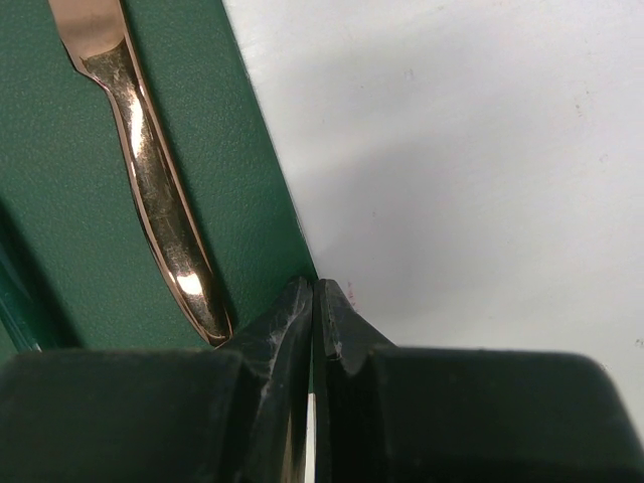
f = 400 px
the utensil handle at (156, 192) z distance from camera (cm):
11.9
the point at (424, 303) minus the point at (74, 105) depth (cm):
4.4
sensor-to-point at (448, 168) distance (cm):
14.3
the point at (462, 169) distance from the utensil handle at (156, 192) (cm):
10.5
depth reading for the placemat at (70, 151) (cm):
11.7
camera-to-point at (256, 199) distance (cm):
12.8
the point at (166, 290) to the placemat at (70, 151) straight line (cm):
5.2
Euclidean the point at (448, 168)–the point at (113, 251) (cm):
11.8
